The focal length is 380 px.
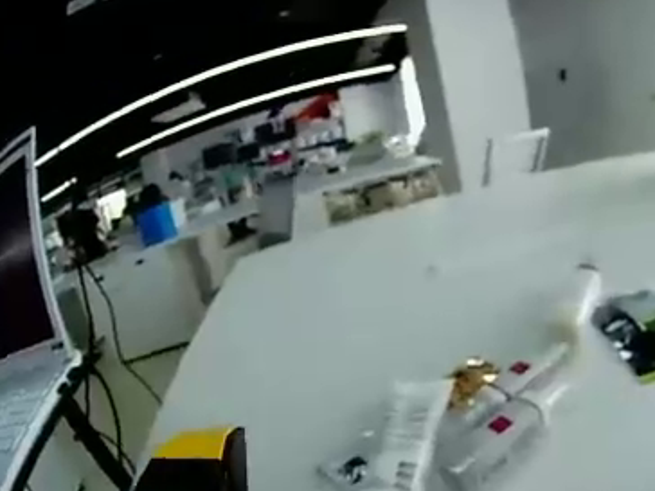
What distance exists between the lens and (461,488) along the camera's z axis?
20.9cm

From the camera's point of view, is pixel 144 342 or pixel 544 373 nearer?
pixel 544 373

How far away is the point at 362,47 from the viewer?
17.044ft

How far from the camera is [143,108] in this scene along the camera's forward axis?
4.828 metres

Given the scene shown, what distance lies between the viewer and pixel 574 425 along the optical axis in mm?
218

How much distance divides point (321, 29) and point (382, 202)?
233.0cm

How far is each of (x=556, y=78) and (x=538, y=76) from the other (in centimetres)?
23.2

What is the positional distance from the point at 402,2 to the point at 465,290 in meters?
3.076

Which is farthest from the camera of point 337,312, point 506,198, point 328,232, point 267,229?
point 267,229

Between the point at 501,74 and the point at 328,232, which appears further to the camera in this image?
the point at 501,74

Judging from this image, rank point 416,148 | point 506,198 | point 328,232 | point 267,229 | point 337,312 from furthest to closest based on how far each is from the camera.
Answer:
point 416,148 > point 267,229 > point 328,232 > point 506,198 > point 337,312

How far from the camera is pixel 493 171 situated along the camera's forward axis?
1.214 meters

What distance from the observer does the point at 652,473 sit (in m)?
0.144

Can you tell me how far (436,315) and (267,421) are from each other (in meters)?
0.246

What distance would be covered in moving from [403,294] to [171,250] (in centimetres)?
236.8

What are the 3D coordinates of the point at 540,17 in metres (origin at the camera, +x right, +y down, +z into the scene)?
(1.665, -2.063, 2.514)

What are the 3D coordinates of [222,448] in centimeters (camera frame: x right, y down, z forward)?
(-3.4, 5.5, 9.5)

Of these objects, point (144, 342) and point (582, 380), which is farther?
point (144, 342)

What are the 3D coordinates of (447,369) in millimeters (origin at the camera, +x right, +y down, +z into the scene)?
(115, 124, 353)

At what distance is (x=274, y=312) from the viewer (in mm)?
653

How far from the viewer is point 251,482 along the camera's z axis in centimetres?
28.7

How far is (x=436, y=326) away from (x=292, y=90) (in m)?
5.607

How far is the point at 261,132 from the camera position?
507.4cm
